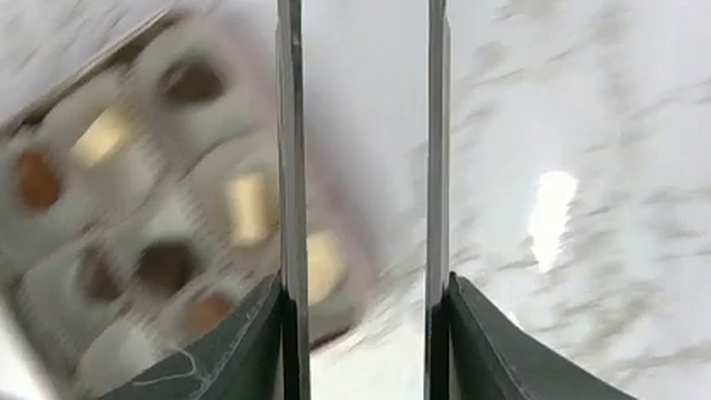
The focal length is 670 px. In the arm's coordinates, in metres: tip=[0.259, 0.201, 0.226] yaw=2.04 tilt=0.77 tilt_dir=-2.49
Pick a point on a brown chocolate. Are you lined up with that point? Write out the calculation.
Brown chocolate: pixel (38, 179)
Spot straight below the gripper: (436, 193)
Error right in the image: about -0.221 m
Error up in the image: about 0.008 m
Image right, in the arm's axes = (cos(yaw), sin(yaw)) = (cos(2.04), sin(2.04)) = (-0.452, 0.892)
Image up, in the arm's axes = (-sin(yaw), cos(yaw)) = (-0.892, -0.452)
Move = error right * image right + error up * image up = -0.221 * (-0.452, 0.892) + 0.008 * (-0.892, -0.452) = (0.093, -0.201) m
Target = tip + move = (0.259, 0.201) + (0.093, -0.201) = (0.352, 0.000) m
Distance to move = sqrt(0.093^2 + (-0.201)^2) = 0.221 m
Lined up (within 0.02 m)? 0.221 >= 0.02, so no
